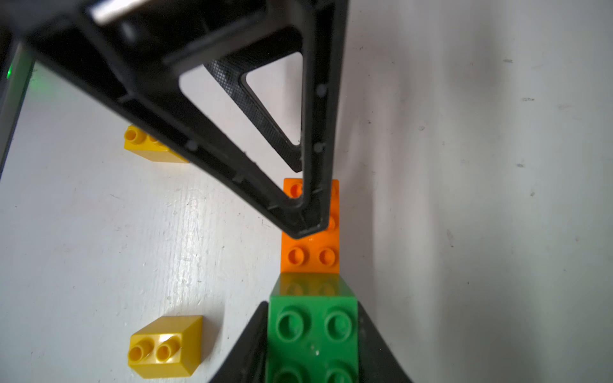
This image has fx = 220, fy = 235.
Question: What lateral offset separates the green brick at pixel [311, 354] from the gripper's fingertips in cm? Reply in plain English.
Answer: The lateral move that lines the hand up with the green brick at pixel [311, 354] is 0.1 centimeters to the right.

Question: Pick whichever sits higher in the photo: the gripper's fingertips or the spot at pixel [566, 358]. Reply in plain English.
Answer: The gripper's fingertips are higher in the photo.

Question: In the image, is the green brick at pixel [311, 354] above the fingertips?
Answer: No.

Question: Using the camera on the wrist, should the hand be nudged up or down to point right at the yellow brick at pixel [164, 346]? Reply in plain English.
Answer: In the wrist camera frame, the gripper points at the yellow brick at pixel [164, 346] by going down.

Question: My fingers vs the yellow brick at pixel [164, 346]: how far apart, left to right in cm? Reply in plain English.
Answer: The horizontal offset in the image from the tool tip to the yellow brick at pixel [164, 346] is 8.9 centimeters to the left.

